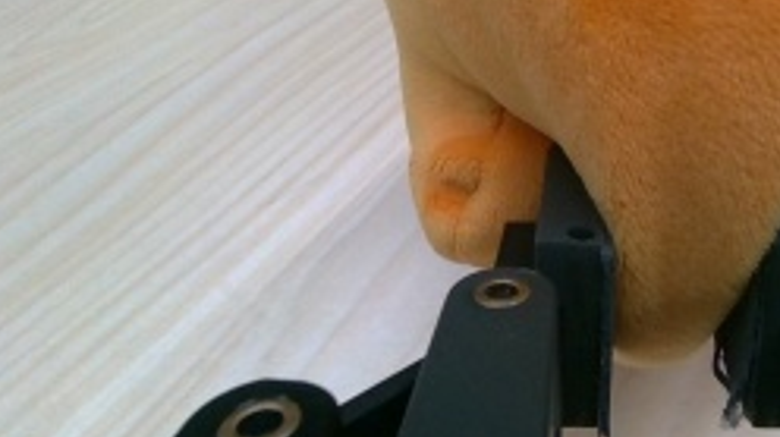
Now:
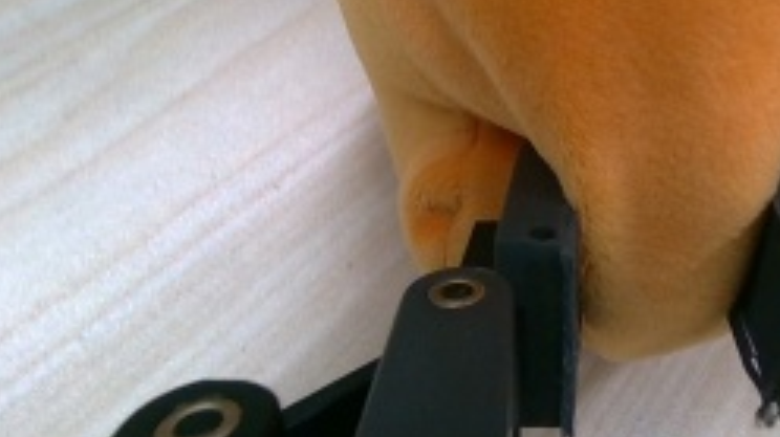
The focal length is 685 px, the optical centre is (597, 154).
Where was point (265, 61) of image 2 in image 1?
[393, 280]
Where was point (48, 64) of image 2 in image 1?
[244, 323]
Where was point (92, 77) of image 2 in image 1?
[275, 324]
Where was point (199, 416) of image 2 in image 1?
on the gripper
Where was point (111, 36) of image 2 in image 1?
[282, 289]
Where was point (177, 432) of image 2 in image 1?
on the gripper
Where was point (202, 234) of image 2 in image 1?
hidden
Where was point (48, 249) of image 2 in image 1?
out of view
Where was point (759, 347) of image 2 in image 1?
on the gripper
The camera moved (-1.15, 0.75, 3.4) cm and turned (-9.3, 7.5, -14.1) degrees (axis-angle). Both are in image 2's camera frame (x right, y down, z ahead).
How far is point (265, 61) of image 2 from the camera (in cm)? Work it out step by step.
In image 1: (393, 280)
Lens distortion: small
With the camera's turn undone = (393, 280) rotated by (9.3, -7.5, 14.1) degrees = (282, 105)
Parallax in y = 105 - 61 = 44 px
Pixels from centre = 105 - 154 = -49 px
Depth = (focal length * move down - pixels from centre * move ahead) / parallax = (685 * 0.75 - (-49) * 3.4) / 44 = (513.75 - (-166.6)) / 44 = 680.35 / 44 = 15.5 cm
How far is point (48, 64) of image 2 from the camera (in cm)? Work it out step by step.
In image 1: (244, 323)
Lens distortion: small
With the camera's turn undone = (244, 323) rotated by (9.3, -7.5, 14.1) degrees = (110, 111)
Parallax in x = 110 - 48 = 62 px
Pixels from centre = 110 - 597 = -487 px
Depth = (focal length * move right - pixels from centre * move ahead) / parallax = (685 * (-1.15) - (-487) * 3.4) / 62 = (-787.75 - (-1655.8)) / 62 = 868.05 / 62 = 14.0 cm
